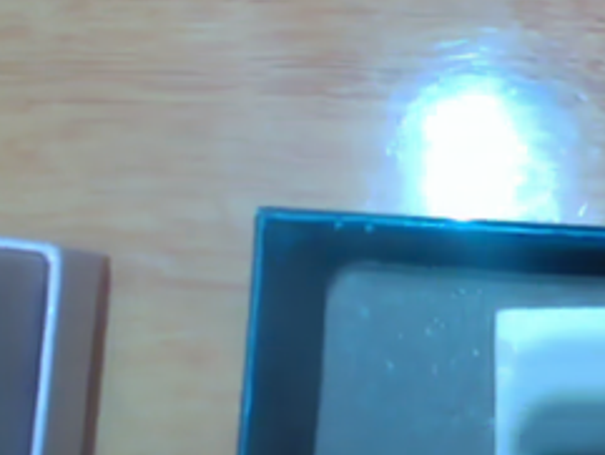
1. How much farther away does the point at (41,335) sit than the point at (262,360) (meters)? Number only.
0.043
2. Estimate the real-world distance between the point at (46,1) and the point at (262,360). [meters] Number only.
0.136
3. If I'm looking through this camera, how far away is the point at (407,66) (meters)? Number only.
0.301
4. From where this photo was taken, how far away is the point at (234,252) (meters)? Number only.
0.307
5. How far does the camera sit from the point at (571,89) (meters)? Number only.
0.293
